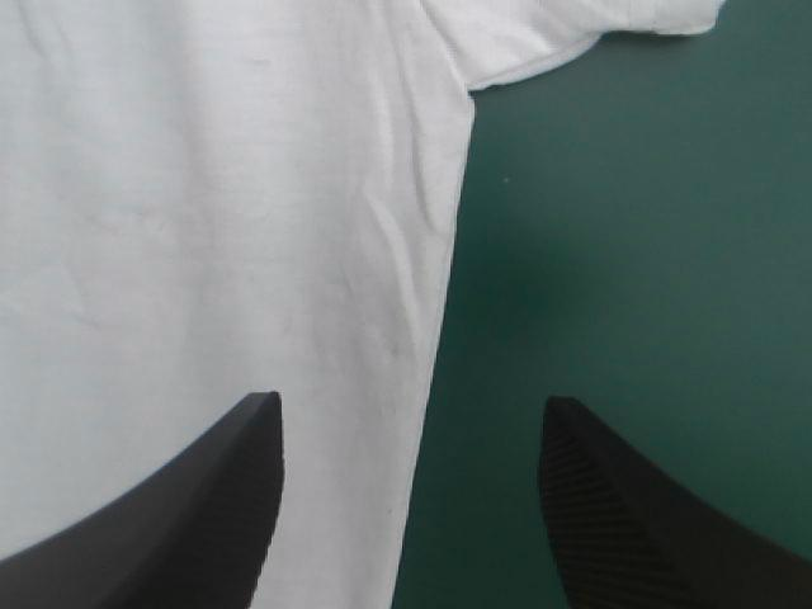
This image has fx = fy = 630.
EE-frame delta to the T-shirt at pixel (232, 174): Left 51 mm, then up 36 mm, then forward 77 mm.
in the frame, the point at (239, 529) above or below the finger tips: Below.
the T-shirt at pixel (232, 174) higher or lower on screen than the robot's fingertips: Higher.
